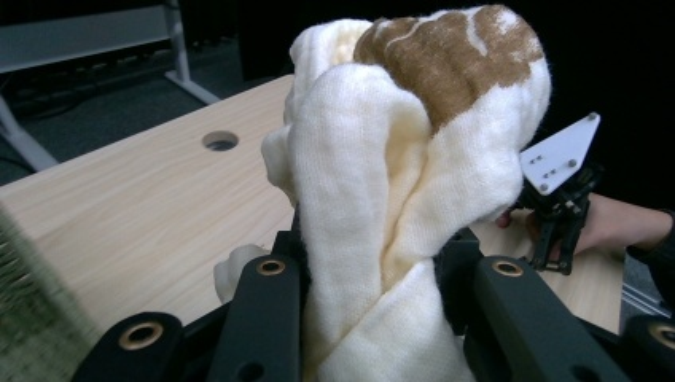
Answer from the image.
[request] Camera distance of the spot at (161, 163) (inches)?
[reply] 17.1 in
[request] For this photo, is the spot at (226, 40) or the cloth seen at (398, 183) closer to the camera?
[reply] The cloth seen at (398, 183)
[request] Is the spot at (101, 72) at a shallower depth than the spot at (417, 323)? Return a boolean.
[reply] False
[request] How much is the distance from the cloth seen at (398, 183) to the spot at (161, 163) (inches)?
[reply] 16.9 in
